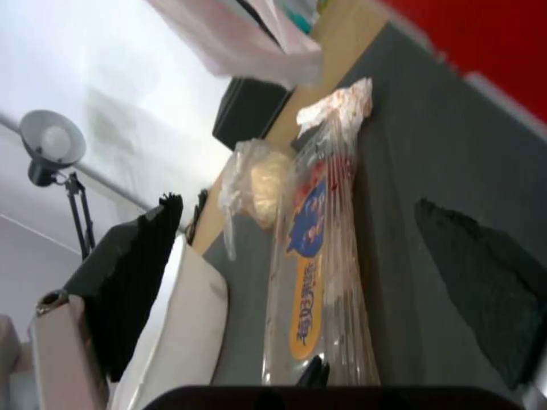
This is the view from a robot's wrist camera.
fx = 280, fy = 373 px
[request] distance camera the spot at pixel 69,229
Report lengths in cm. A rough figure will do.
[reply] Roughly 112 cm from the viewpoint.
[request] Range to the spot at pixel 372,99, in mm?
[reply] About 287 mm.
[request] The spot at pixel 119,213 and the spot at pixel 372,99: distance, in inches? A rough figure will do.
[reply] It comes to 39 in.
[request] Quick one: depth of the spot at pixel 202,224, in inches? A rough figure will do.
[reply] Estimated at 32 in.
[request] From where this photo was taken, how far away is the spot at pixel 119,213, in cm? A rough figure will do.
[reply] Maybe 100 cm.
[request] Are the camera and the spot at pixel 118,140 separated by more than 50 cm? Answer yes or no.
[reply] yes
